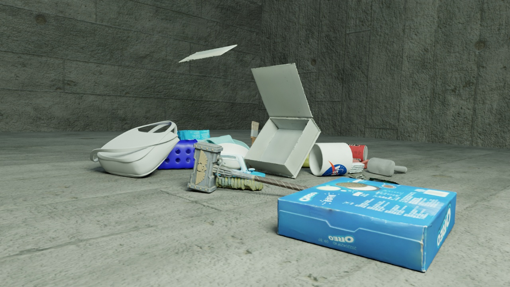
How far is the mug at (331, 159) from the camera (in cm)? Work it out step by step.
Edge pixels: (309, 158), (353, 158)
True size across the line of sight ≈ 12.5 cm
Size in pixels = 353 - 309 = 44 px
Focal length ≈ 370 px
Distance from the camera = focal length × true size / size in pixels = 370 × 12.5 / 44 = 105.1 cm
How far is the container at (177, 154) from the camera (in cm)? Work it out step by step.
Edge pixels: (158, 167), (193, 167)
True size across the line of sight ≈ 10.3 cm
Size in pixels = 193 - 158 = 35 px
Distance from the camera = focal length × true size / size in pixels = 370 × 10.3 / 35 = 108.9 cm
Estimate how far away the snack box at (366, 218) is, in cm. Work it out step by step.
Edge pixels: (277, 207), (450, 231)
True size across the line of sight ≈ 26.2 cm
Size in pixels = √((450 - 277)² + (231 - 207)²) = 175 px
Distance from the camera = focal length × true size / size in pixels = 370 × 26.2 / 175 = 55.4 cm
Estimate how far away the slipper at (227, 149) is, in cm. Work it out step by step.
Edge pixels: (199, 140), (238, 161)
True size across the line of sight ≈ 14.9 cm
Size in pixels = √((238 - 199)² + (161 - 140)²) = 44 px
Distance from the camera = focal length × true size / size in pixels = 370 × 14.9 / 44 = 125.3 cm
